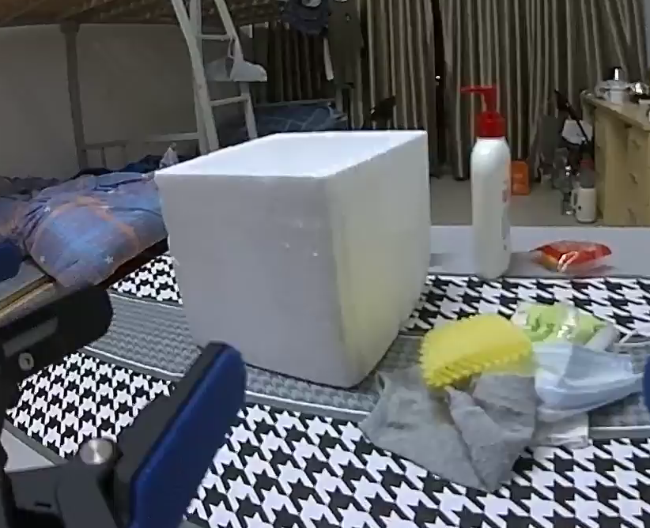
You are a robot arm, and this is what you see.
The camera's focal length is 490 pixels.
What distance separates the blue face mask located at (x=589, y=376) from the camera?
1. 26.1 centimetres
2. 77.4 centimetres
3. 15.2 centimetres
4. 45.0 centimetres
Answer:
1
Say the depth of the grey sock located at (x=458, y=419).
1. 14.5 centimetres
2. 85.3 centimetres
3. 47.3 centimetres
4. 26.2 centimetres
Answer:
4
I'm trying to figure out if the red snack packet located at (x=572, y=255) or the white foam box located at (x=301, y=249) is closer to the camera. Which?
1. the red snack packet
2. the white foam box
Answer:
2
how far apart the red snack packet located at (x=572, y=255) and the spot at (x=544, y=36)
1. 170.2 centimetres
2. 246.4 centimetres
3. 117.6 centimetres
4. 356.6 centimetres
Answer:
4
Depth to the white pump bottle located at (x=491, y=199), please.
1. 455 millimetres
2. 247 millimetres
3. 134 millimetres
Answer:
1
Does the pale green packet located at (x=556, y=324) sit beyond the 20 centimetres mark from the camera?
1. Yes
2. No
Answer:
1
